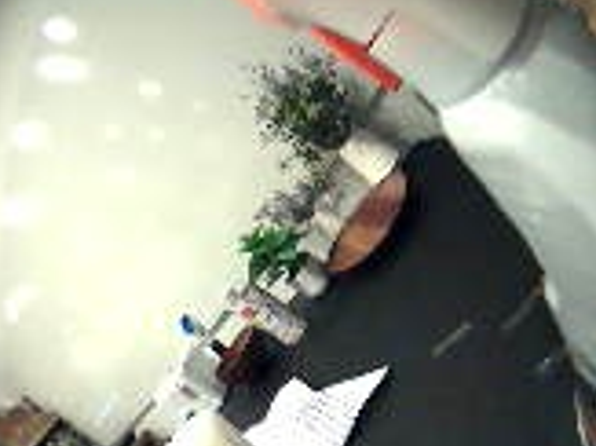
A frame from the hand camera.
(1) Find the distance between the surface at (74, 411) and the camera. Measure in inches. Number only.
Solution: 51.2
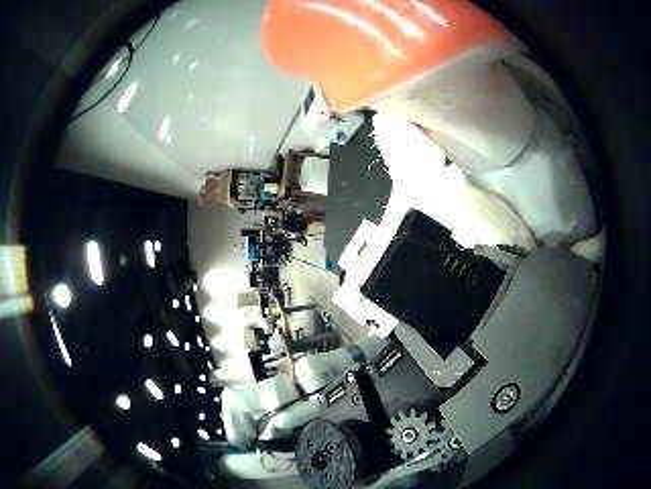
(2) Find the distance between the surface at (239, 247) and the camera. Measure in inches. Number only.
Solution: 225.2
